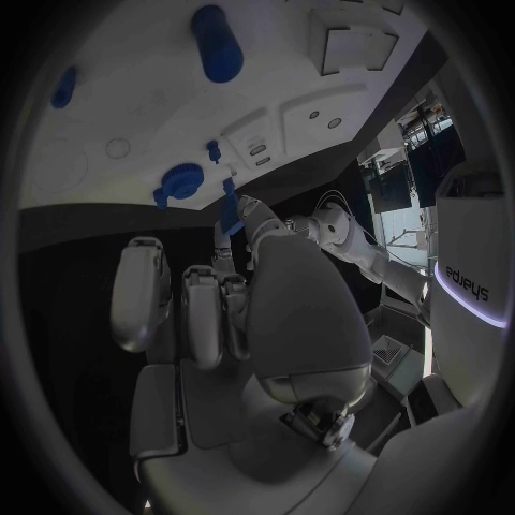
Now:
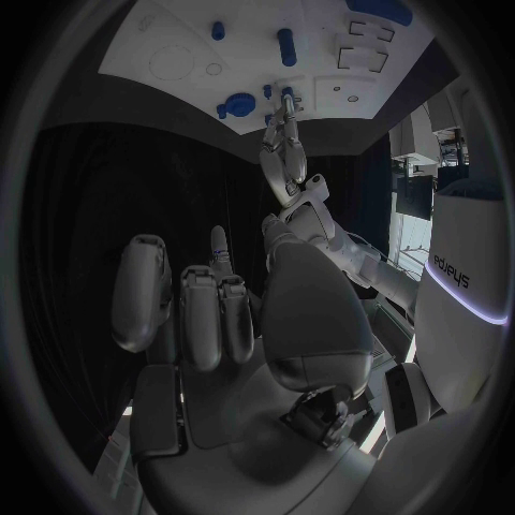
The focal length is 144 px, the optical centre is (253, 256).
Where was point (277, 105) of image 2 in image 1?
[233, 165]
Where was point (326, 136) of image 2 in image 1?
[299, 176]
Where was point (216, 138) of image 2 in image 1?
[172, 222]
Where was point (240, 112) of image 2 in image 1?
[184, 192]
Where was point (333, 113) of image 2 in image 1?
[307, 149]
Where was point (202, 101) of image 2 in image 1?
[130, 194]
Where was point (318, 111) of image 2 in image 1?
[288, 153]
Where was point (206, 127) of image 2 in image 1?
[154, 216]
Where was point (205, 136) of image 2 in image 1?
[158, 224]
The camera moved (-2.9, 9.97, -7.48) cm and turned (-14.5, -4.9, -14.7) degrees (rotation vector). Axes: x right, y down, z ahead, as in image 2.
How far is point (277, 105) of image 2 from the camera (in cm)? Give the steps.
In image 1: (233, 165)
Lens distortion: too large to triangulate
Estimated depth ≈ 25.2 cm
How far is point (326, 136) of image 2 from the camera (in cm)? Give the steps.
In image 1: (299, 176)
Lens distortion: too large to triangulate
Estimated depth ≈ 40.9 cm
